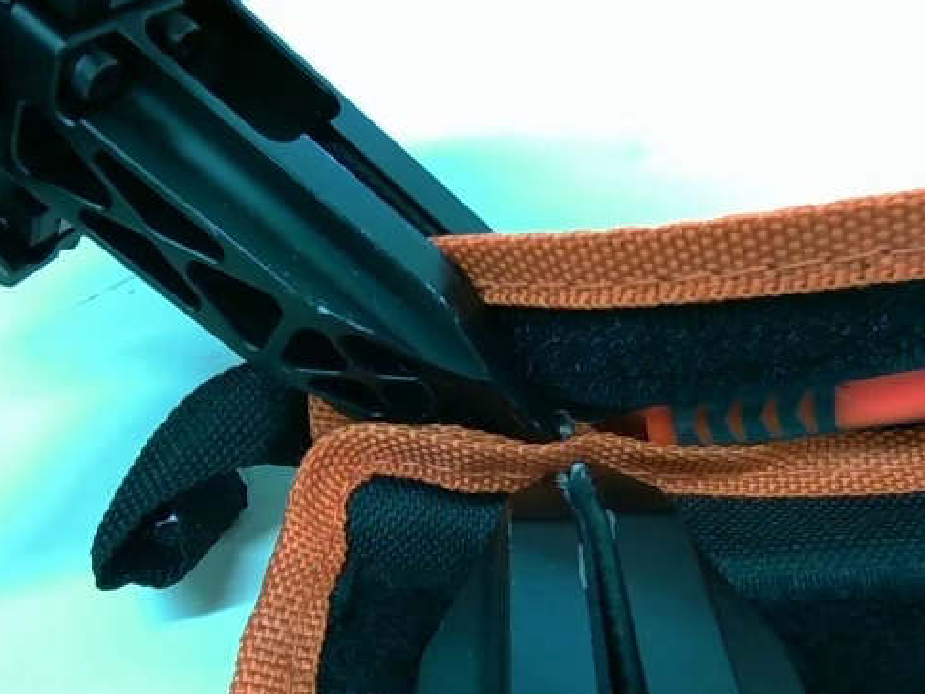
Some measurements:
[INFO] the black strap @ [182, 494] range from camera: 10.5 cm
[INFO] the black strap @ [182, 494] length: 3.6 cm
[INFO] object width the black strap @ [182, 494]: 1.8 cm
